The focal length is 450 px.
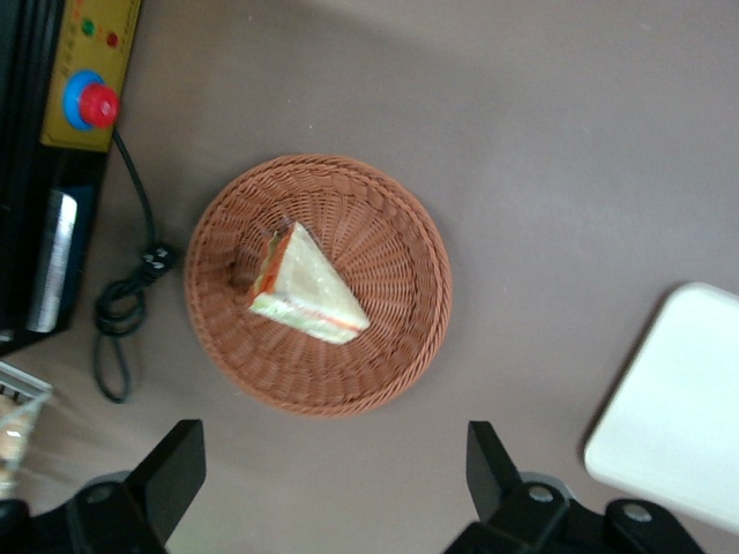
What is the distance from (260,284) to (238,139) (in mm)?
192

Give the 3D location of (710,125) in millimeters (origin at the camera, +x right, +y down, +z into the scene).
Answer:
(362, -169, 477)

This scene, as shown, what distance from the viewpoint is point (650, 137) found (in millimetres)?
483

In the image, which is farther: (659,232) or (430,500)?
(430,500)

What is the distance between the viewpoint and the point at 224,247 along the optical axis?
20.10 inches

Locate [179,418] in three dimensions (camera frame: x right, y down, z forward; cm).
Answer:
(-25.6, 18.0, 59.1)

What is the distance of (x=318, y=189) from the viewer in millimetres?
502

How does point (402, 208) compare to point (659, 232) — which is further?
point (659, 232)

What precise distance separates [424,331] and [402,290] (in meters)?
0.06

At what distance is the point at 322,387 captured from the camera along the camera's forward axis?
0.54 metres

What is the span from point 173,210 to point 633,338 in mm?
568

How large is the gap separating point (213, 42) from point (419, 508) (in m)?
0.62

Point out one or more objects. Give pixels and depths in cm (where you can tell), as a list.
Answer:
- red button (90, 103): 43.0 cm
- sandwich (304, 290): 43.5 cm
- coiled black cable (105, 324)
- tray (680, 404): 54.1 cm
- basket (393, 381): 50.6 cm

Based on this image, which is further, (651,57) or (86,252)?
(86,252)

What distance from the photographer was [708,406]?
54.0 centimetres

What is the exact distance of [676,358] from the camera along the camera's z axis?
0.53 metres

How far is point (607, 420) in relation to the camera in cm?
55.1

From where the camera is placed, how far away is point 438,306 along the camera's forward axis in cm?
48.3
